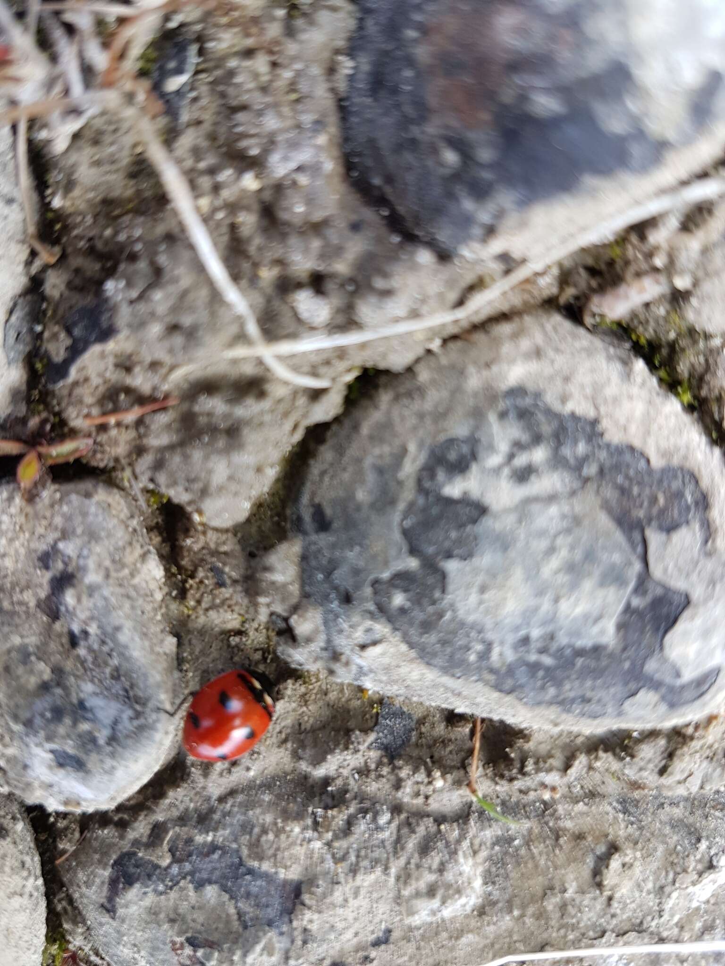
Estimate the distance that separates the thin white root at 210,250 and the green leaf at 65,450. [cm] Roughly is fine. Number only. Answer: 2
Is the thin white root at 210,250 or the gray stone at 393,729 the nearer one? Answer: thin white root
